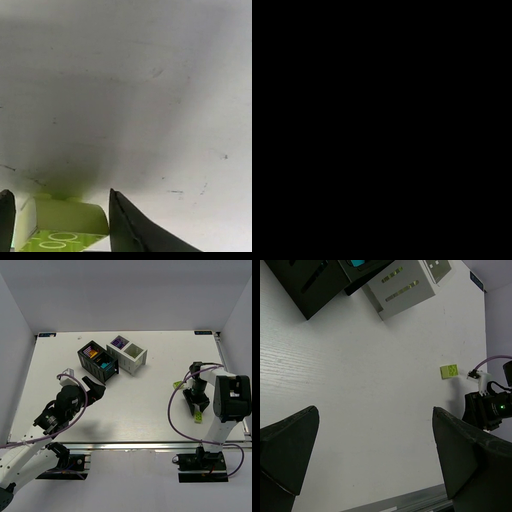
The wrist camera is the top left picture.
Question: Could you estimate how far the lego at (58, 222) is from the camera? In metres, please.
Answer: ~0.134m

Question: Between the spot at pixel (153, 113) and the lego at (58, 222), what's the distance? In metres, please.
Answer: ~0.063m

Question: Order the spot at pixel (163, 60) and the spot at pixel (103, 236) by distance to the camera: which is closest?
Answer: the spot at pixel (163, 60)

